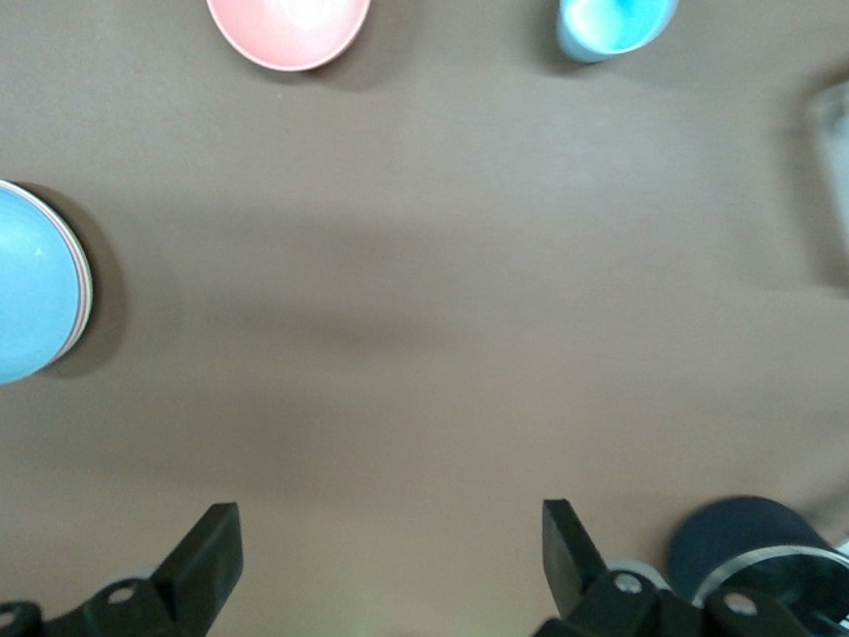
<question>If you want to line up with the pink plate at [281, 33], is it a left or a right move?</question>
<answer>left</answer>
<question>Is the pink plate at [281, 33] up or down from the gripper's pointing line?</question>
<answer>up</answer>
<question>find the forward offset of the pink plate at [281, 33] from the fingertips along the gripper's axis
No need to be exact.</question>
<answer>32 centimetres</answer>
